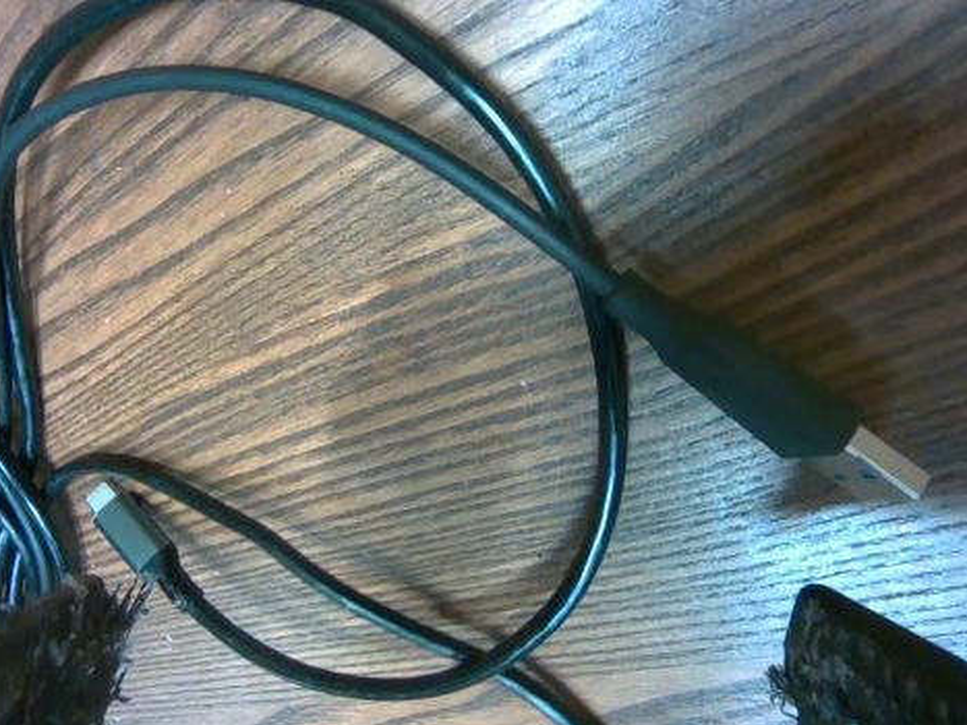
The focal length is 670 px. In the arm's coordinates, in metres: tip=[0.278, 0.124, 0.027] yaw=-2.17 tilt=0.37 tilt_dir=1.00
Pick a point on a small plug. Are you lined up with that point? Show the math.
Small plug: at (125, 525)
Spot straight below the gripper: (538, 476)
Error right in the image ~ -0.108 m
Error up in the image ~ -0.039 m
Image right, in the arm's axes = (cos(yaw), sin(yaw)) = (cos(-2.17), sin(-2.17)) = (-0.564, -0.826)
Image up, in the arm's axes = (-sin(yaw), cos(yaw)) = (0.826, -0.564)
Move = error right * image right + error up * image up = -0.108 * (-0.564, -0.826) + (-0.039) * (0.826, -0.564) = (0.029, 0.111) m
New position = tip + move = (0.278, 0.124) + (0.029, 0.111) = (0.307, 0.235) m
Length of the move = sqrt(0.029**2 + 0.111**2) = 0.115 m
Lined up (within 0.02 m)? 0.115 >= 0.02, so no
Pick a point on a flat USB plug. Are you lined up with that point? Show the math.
Flat USB plug: at (771, 398)
Spot straight below the gripper: (538, 476)
Error right in the image ~ 0.034 m
Error up in the image ~ 0.030 m
Image right, in the arm's axes = (cos(yaw), sin(yaw)) = (cos(-2.17), sin(-2.17)) = (-0.564, -0.826)
Image up, in the arm's axes = (-sin(yaw), cos(yaw)) = (0.826, -0.564)
Move = error right * image right + error up * image up = 0.034 * (-0.564, -0.826) + 0.030 * (0.826, -0.564) = (0.006, -0.045) m
New position = tip + move = (0.278, 0.124) + (0.006, -0.045) = (0.284, 0.079) m
Length of the move = sqrt(0.006**2 + (-0.045)**2) = 0.045 m
Lined up (within 0.02 m)? 0.045 >= 0.02, so no
